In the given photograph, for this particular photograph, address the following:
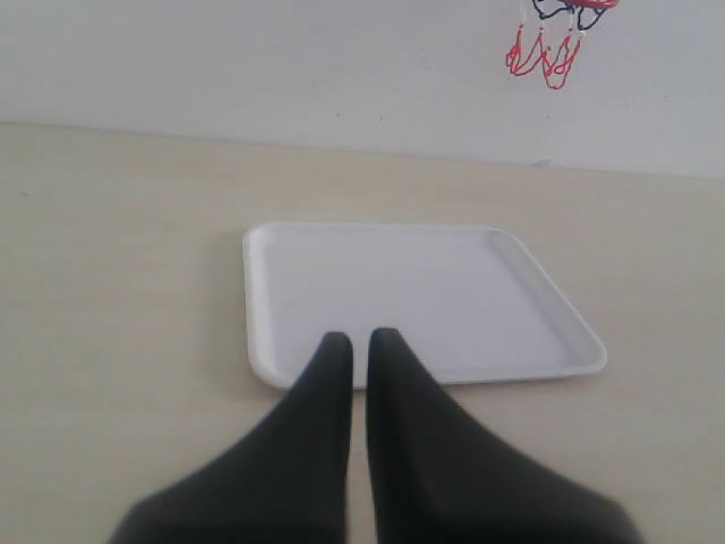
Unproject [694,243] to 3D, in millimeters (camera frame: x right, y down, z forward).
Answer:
(359, -4, 606)

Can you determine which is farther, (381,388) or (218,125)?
(218,125)

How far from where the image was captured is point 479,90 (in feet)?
2.174

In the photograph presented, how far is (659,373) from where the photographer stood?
1.371 feet

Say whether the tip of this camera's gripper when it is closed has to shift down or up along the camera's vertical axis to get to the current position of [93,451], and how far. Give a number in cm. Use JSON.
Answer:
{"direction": "down", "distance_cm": 7.7}

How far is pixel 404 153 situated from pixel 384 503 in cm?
63.4

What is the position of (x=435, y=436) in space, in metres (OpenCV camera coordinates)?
(0.010, 0.025, 0.074)

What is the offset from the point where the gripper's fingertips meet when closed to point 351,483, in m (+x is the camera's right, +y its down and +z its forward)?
(-0.007, 0.098, 0.190)

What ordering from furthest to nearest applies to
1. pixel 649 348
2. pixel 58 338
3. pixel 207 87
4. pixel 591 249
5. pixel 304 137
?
pixel 304 137
pixel 207 87
pixel 591 249
pixel 649 348
pixel 58 338

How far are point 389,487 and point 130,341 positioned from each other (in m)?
0.328

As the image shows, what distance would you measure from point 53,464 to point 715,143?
0.812 metres

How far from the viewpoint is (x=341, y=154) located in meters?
0.680

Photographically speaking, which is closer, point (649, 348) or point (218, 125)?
point (649, 348)

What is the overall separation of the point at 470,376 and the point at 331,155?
0.368 m

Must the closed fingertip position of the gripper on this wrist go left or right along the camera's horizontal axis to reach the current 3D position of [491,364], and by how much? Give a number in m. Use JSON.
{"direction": "right", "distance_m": 0.091}

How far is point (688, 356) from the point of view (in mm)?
439

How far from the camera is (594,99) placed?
68.7 centimetres

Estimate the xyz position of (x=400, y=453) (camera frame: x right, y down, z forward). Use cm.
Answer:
(0.5, 2.6, 7.0)

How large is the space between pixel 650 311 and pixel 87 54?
0.604 metres

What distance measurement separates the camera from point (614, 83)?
2.224 ft

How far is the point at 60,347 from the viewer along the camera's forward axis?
1.171 ft

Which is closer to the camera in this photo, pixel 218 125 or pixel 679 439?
pixel 679 439

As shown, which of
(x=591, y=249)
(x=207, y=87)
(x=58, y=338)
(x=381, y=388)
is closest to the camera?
(x=381, y=388)

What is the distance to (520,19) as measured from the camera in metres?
0.621

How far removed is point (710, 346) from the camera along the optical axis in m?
0.454

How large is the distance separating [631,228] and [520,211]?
0.402 feet

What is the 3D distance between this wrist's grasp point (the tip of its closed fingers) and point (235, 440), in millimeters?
223
